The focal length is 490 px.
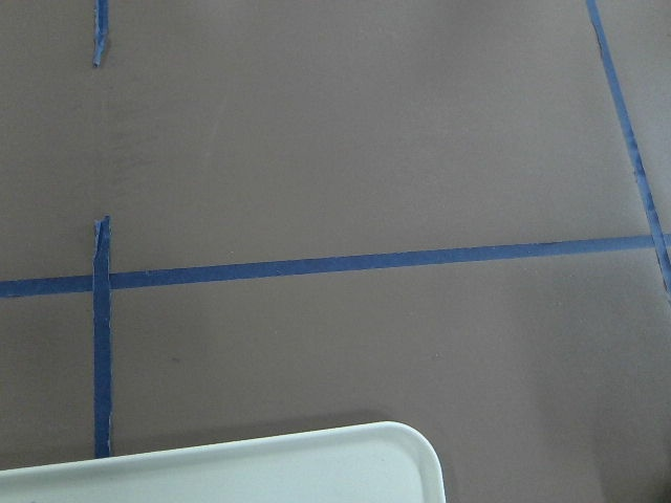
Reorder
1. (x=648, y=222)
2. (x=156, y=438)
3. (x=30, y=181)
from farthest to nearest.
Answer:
(x=648, y=222) > (x=30, y=181) > (x=156, y=438)

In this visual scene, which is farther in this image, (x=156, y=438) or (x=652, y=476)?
(x=652, y=476)

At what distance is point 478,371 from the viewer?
0.33 metres

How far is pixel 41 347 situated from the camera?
0.921 ft

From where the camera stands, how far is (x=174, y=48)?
0.34 meters

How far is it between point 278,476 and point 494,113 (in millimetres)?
300

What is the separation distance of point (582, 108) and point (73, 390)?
41.8 centimetres

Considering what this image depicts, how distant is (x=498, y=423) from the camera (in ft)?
1.05

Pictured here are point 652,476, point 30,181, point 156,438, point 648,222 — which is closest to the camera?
point 156,438

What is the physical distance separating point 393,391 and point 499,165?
0.19 metres

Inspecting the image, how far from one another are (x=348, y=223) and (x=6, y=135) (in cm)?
22.4

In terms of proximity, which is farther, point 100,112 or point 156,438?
point 100,112

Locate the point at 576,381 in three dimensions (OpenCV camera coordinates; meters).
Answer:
(0.167, 0.089, 0.338)

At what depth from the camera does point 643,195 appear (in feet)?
1.27

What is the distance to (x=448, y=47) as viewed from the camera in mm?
384

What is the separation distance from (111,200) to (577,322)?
1.073 feet

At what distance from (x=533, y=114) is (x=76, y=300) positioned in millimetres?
352

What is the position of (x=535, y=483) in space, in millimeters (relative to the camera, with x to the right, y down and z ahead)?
(129, 149, 316)

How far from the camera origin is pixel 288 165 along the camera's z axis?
33.6 centimetres

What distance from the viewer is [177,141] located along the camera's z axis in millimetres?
324

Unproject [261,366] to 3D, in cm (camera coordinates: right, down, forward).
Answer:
(-4.6, 6.9, 30.1)

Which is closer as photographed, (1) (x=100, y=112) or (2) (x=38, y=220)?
(2) (x=38, y=220)

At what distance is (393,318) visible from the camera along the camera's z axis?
12.77 inches
